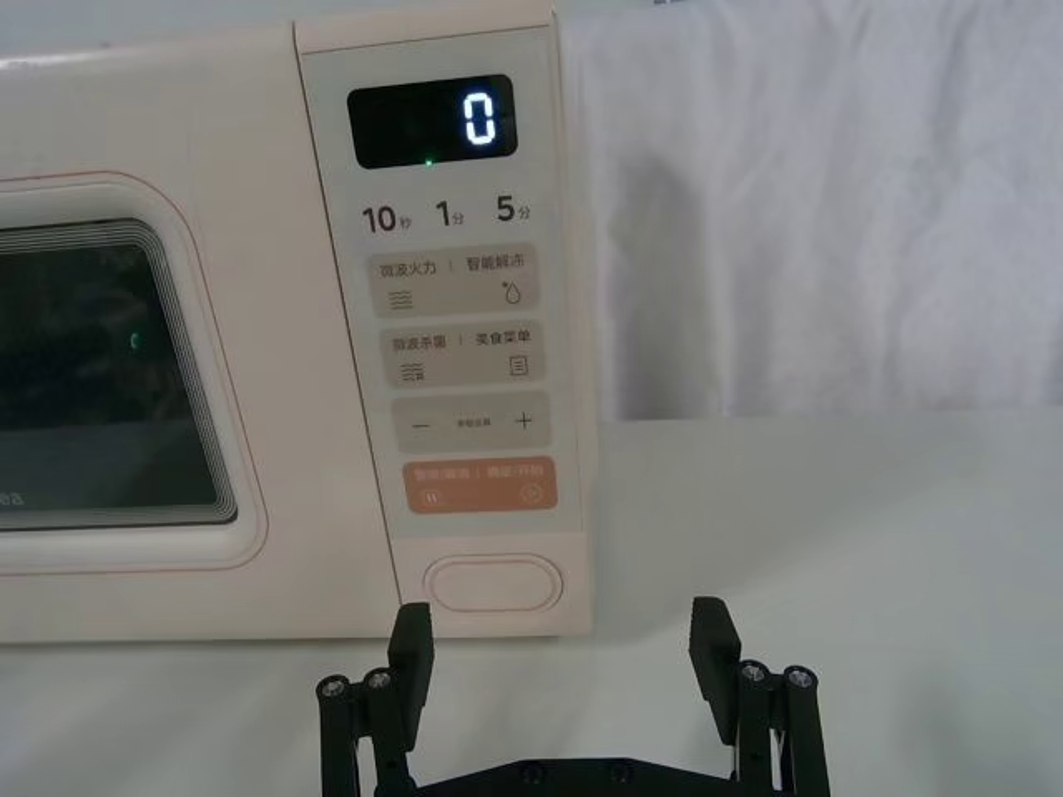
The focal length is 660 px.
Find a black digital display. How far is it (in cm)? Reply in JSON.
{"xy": [429, 120], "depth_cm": 20.5}
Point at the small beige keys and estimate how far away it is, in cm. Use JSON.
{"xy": [460, 286], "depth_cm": 22.4}
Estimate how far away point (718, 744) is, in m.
0.240
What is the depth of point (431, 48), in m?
0.197
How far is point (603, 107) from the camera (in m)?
0.507
